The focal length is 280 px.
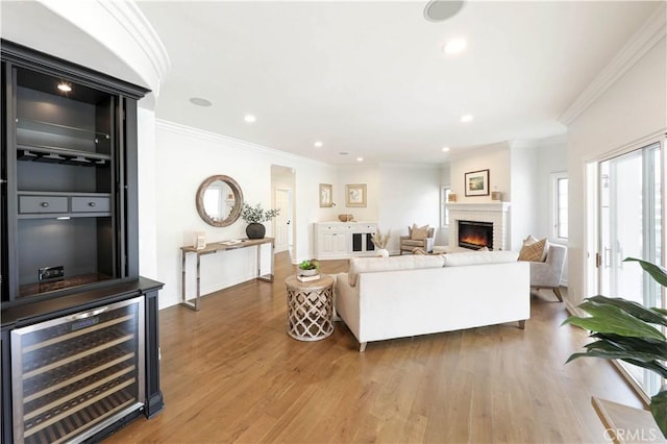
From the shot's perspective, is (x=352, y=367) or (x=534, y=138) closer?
(x=352, y=367)

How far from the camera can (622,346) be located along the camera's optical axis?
3.27 ft

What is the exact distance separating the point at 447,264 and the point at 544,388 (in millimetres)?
1223

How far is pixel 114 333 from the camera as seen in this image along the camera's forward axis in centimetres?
177

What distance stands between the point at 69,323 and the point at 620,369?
158 inches

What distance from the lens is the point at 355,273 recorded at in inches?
110

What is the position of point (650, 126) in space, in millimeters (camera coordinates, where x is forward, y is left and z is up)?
(1983, -2243, 674)

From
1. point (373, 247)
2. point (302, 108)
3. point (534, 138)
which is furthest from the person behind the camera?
point (373, 247)

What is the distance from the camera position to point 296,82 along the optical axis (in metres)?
2.63

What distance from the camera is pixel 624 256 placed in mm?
2652

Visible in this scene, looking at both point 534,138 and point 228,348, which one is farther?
point 534,138

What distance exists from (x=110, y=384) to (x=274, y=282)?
3442 mm

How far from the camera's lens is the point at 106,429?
1.71 meters

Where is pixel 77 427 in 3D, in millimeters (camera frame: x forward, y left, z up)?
(1603, 1461, -1175)

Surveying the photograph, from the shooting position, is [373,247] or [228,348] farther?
[373,247]

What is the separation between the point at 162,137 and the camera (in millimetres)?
3855

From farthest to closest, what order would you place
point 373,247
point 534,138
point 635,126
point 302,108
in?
point 373,247, point 534,138, point 302,108, point 635,126

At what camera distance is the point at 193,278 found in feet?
14.0

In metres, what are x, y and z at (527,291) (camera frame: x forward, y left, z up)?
(3.12, -2.16, -0.77)

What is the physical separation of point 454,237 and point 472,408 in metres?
5.35

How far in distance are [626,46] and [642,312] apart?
7.27 feet

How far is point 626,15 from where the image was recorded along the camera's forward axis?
176 centimetres

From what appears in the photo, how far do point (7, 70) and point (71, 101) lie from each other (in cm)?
58
